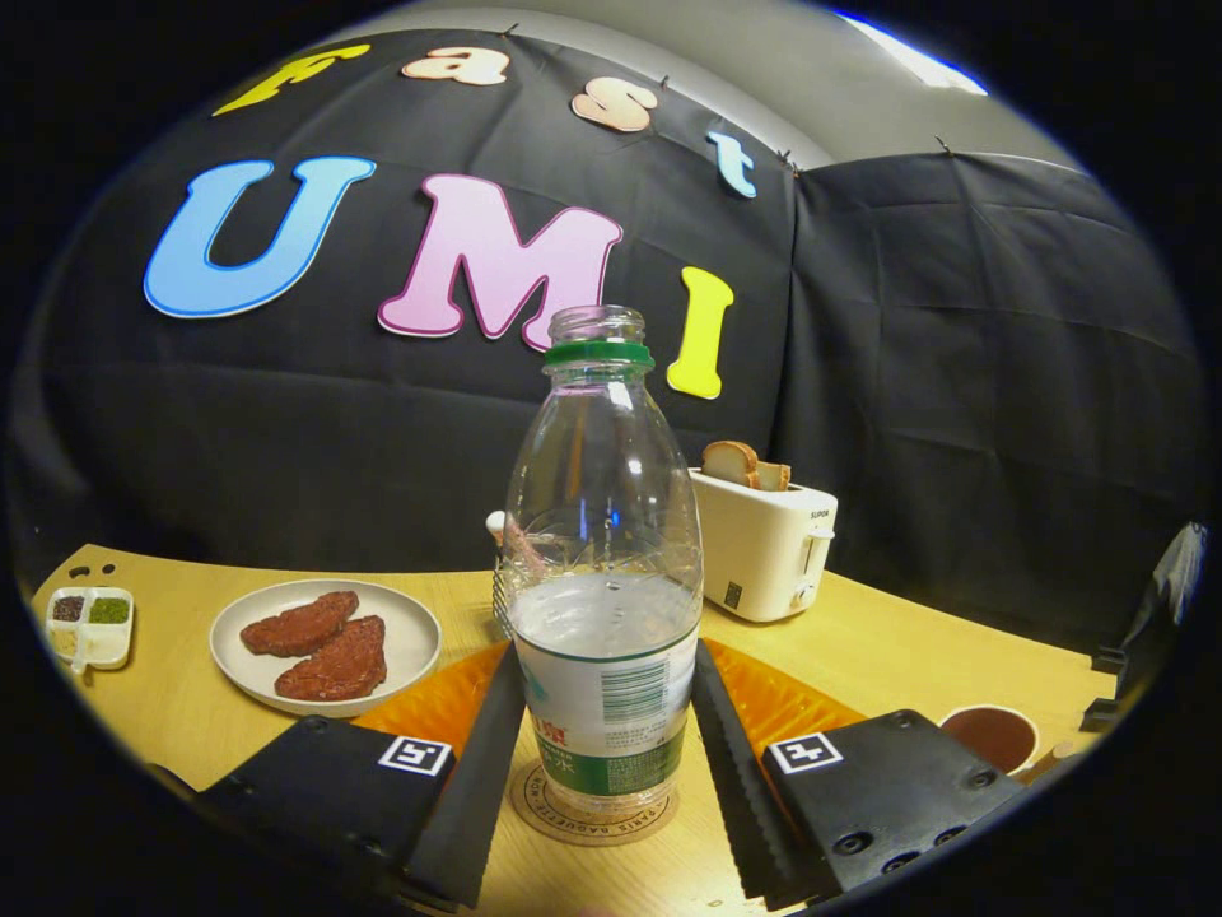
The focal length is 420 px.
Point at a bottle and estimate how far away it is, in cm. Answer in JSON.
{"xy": [601, 526], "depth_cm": 10.1}
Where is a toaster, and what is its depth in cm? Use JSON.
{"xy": [765, 526], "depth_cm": 39.6}
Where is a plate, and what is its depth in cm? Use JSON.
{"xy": [409, 660], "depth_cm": 25.8}
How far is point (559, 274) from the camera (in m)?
0.535
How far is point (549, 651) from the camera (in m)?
0.102
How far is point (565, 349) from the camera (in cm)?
10.8
